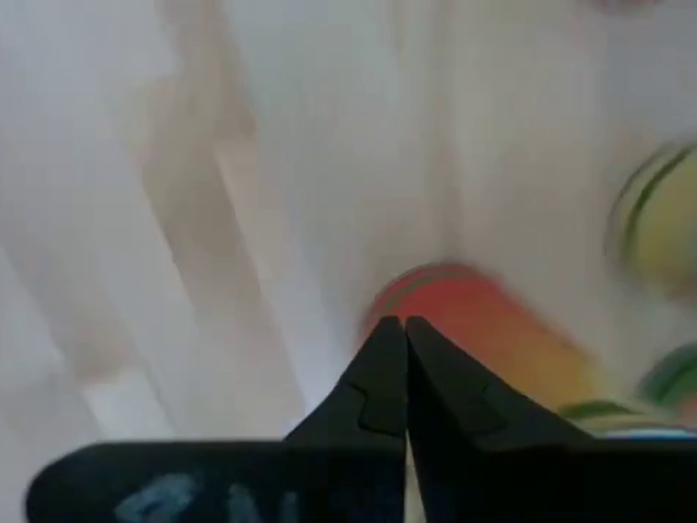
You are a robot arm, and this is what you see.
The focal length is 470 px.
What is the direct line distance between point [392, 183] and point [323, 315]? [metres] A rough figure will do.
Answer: 0.19m
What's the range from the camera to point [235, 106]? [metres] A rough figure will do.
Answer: 0.28m
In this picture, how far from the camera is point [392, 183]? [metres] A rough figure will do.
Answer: 0.16m
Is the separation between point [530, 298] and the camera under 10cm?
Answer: No
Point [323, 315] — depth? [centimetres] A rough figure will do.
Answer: 34cm
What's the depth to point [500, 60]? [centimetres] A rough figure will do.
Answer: 16cm
